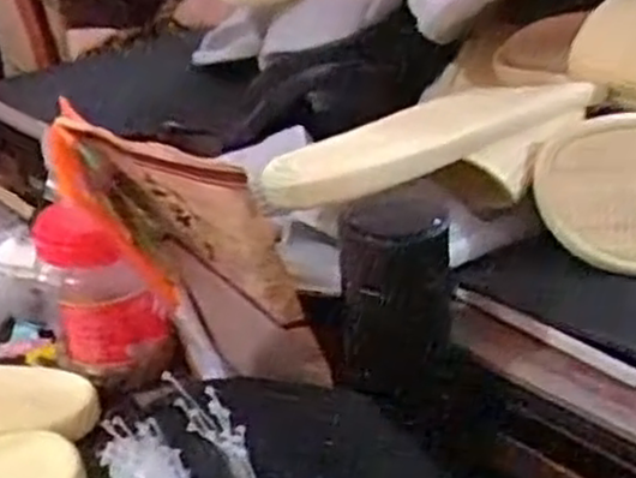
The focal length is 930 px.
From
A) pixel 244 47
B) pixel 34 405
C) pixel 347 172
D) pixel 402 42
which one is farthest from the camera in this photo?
pixel 244 47

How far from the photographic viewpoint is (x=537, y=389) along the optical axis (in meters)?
0.56

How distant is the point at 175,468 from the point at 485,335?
212 millimetres

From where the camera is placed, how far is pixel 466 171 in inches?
23.70

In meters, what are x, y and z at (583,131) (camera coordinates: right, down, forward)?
(0.175, -0.071, 0.613)

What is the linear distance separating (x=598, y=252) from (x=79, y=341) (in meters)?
0.39

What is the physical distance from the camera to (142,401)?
2.383 feet

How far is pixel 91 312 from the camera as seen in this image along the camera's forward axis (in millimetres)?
702

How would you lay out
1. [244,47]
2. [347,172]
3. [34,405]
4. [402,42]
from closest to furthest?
[347,172] → [34,405] → [402,42] → [244,47]

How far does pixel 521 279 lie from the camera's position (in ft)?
2.04

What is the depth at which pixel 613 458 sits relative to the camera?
52.1 cm

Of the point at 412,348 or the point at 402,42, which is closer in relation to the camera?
the point at 412,348

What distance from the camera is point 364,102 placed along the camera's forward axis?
836 mm

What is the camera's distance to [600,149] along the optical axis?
61.4cm

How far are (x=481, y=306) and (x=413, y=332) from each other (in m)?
0.05

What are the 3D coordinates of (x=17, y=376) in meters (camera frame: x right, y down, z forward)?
(-0.227, 0.104, 0.712)

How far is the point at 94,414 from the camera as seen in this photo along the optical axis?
670 mm

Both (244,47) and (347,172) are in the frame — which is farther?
(244,47)

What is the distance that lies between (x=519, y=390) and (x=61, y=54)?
1217 millimetres

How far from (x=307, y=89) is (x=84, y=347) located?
28.6 cm

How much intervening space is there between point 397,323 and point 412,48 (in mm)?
287

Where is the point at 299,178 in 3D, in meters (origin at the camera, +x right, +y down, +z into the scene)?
(-0.011, -0.036, 0.560)

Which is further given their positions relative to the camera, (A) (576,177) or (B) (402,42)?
(B) (402,42)
